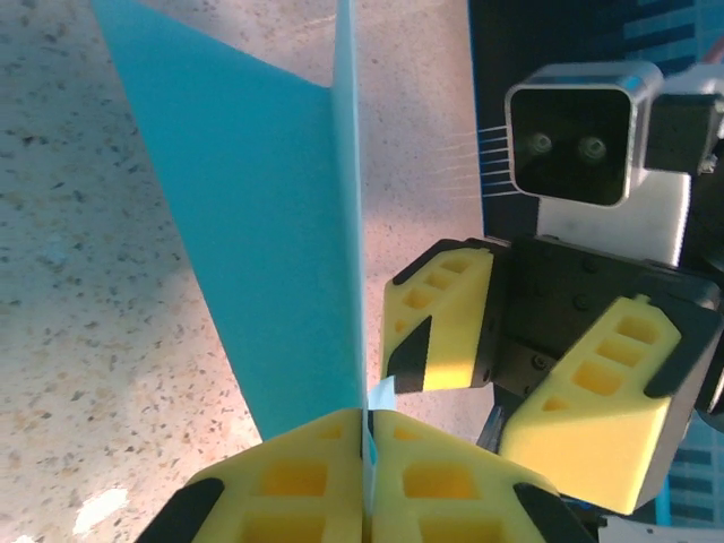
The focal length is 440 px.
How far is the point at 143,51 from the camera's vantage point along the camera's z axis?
0.151 m

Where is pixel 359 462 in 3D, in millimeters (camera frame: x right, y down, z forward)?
(0, 30, 69)

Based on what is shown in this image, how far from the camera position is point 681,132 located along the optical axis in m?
0.128

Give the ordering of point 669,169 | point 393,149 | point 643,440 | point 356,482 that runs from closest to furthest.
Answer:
point 356,482
point 643,440
point 669,169
point 393,149

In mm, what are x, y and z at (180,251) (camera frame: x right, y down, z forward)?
(-68, -7, 164)

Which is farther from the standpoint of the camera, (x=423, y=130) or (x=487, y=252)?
(x=423, y=130)

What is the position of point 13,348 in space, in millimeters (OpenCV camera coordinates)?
(-91, 20, 114)

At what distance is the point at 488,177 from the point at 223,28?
607 millimetres

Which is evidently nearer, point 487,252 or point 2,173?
point 2,173

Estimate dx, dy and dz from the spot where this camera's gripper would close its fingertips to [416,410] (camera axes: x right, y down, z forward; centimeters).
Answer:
(4.7, 8.9, 29.5)

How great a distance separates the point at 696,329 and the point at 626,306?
0.018 meters

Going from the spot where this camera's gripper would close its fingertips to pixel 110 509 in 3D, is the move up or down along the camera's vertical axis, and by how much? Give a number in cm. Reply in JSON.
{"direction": "down", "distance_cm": 4.0}

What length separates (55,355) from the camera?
0.404 ft

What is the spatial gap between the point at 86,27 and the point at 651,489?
0.693 ft

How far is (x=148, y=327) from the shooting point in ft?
0.493

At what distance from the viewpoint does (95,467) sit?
0.431 feet

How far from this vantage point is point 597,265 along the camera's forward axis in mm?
159

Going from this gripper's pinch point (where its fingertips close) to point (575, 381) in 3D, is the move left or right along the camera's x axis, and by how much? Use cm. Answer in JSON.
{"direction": "right", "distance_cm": 5.4}

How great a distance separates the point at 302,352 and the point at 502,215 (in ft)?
2.067

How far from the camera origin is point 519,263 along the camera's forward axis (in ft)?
0.592

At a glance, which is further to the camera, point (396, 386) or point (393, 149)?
point (393, 149)

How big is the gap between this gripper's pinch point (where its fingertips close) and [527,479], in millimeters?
37

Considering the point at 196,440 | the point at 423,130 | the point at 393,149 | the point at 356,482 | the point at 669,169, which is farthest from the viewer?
the point at 423,130

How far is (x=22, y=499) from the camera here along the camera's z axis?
11.4cm

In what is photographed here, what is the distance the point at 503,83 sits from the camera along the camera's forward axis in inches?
28.65

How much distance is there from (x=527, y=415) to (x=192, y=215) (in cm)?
13.1

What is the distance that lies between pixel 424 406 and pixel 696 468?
1.627ft
